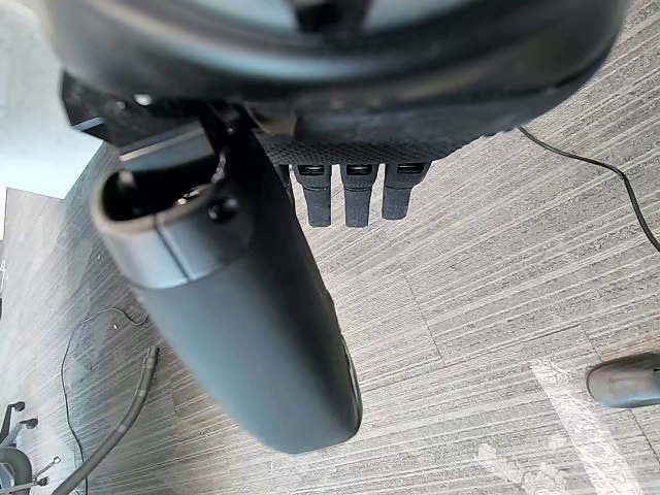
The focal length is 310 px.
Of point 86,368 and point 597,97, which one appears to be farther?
point 86,368

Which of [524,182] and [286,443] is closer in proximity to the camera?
[286,443]

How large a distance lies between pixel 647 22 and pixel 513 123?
2.540ft

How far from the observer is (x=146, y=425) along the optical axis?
1.25 metres

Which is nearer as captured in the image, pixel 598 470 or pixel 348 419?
pixel 348 419

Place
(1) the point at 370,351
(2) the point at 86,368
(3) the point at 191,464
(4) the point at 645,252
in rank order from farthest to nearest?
(2) the point at 86,368
(3) the point at 191,464
(1) the point at 370,351
(4) the point at 645,252

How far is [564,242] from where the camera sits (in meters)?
0.56

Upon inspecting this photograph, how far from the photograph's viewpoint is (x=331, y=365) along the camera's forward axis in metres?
0.07

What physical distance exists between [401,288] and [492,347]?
8.45 inches

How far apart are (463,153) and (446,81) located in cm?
70.2

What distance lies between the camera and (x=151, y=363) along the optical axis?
1.24 m

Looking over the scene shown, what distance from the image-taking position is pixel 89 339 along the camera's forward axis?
158.0 cm

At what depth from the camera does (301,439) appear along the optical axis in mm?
68

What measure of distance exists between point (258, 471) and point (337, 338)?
1.05 m

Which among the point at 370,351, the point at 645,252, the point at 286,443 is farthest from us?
the point at 370,351

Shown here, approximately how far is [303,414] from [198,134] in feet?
0.19

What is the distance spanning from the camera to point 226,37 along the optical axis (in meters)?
0.04

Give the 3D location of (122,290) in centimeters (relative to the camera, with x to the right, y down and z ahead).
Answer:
(-99.5, 18.4, 147.0)

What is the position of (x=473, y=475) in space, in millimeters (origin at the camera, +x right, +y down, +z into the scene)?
(270, 434, 600)

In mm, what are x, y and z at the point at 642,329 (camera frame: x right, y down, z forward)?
(489, 124, 486)

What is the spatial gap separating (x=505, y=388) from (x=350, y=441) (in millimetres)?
386

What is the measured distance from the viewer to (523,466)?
0.56m

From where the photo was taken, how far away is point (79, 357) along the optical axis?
1613mm
